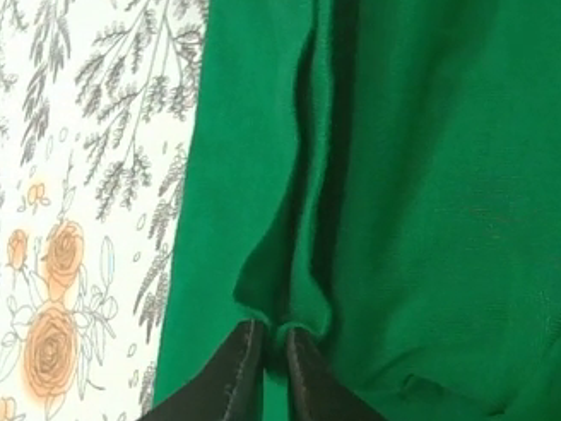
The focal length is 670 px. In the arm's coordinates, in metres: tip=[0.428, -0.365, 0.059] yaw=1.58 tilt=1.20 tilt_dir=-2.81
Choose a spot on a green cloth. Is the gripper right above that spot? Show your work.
Green cloth: pixel (513, 148)
Going straight down, the gripper lands at: (342, 345)
Error right in the picture ≈ 0.047 m
Error up in the picture ≈ 0.043 m
Picture right, in the arm's axes = (cos(yaw), sin(yaw)) = (cos(1.58), sin(1.58)) = (-0.009, 1.000)
Picture up, in the arm's axes = (-sin(yaw), cos(yaw)) = (-1.000, -0.009)
Move = error right × picture right + error up × picture up = 0.047 × (-0.009, 1.000) + 0.043 × (-1.000, -0.009) = (-0.043, 0.047) m
Target = tip + move = (0.428, -0.365) + (-0.043, 0.047) = (0.385, -0.318) m
Length of the move = √((-0.043)² + 0.047²) = 0.064 m
Lined up (within 0.02 m)? 0.064 ≥ 0.02, so no
